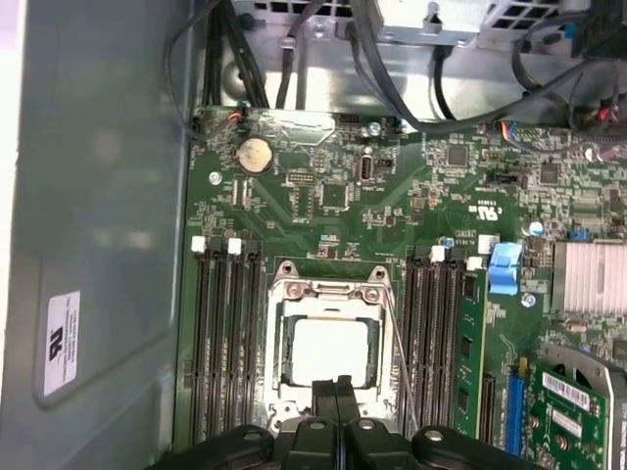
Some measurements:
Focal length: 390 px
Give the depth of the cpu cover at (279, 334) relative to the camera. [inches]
9.1 in
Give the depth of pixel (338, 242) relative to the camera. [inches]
9.2 in
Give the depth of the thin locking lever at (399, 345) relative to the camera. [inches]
9.0 in
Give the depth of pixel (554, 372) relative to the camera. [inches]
7.9 in
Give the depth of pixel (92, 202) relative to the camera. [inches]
5.3 in
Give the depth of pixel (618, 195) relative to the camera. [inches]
9.4 in
